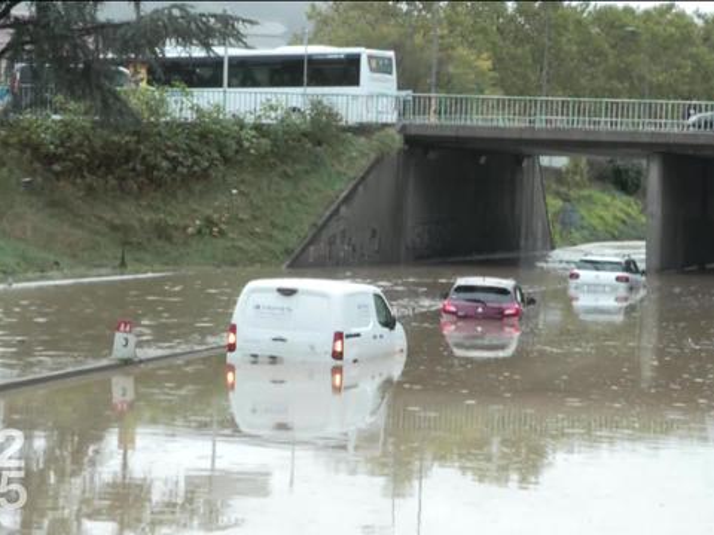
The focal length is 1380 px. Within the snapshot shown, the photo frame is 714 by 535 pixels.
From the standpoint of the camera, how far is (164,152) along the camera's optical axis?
49.0 metres

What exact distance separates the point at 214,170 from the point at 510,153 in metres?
22.1

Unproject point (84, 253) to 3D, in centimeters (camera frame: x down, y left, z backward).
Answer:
(-45, 870, -4447)

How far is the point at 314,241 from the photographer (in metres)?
50.4

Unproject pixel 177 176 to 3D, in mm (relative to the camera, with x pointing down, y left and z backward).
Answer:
(-3247, 6358, -49395)

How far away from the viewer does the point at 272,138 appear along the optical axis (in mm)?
52291

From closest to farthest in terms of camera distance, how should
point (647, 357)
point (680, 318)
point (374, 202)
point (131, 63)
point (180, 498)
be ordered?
point (180, 498), point (647, 357), point (680, 318), point (131, 63), point (374, 202)

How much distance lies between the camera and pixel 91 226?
46.3 meters

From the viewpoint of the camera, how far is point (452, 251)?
62.6m

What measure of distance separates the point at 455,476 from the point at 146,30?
32.0 meters

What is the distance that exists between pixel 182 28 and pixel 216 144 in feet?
26.8

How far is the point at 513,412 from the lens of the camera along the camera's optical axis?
17.9 meters

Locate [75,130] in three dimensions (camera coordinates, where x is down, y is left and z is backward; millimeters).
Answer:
(-4785, 9796, -48509)

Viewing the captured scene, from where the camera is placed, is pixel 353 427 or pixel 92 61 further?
pixel 92 61

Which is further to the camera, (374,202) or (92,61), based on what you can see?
(374,202)

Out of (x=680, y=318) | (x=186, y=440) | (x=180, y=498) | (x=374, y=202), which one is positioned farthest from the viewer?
(x=374, y=202)

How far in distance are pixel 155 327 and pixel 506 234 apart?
145 feet

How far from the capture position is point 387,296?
39087mm

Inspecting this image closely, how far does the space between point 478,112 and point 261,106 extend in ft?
32.3

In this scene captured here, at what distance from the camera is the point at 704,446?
50.7 ft

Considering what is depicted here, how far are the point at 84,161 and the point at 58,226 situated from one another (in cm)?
374

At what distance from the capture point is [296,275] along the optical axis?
1783 inches

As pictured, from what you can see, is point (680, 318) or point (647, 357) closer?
point (647, 357)
